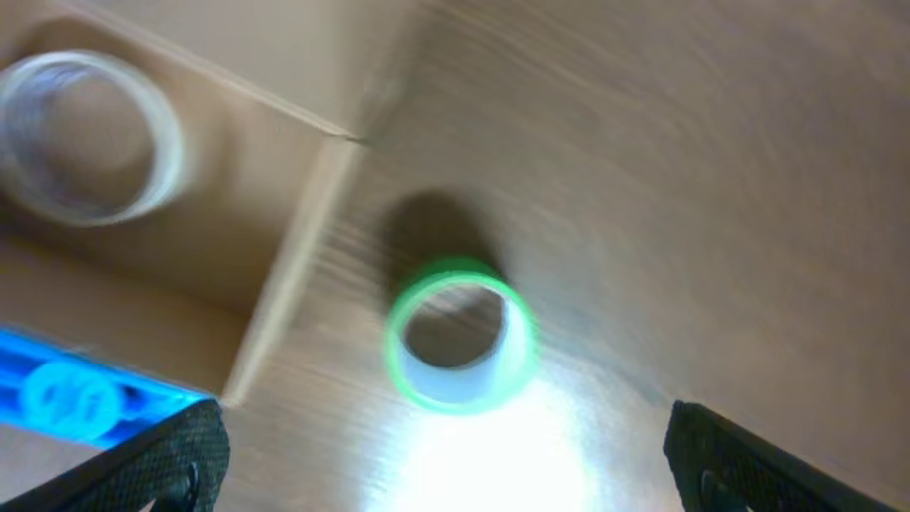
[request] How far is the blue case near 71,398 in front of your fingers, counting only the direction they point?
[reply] Around 14.1 centimeters.
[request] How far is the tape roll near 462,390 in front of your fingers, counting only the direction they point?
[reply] Around 16.4 centimeters.
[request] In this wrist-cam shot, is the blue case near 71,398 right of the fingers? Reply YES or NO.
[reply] NO.
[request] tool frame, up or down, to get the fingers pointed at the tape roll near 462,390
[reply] Down.
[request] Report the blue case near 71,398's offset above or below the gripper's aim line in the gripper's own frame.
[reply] Down: 12.2 centimeters.
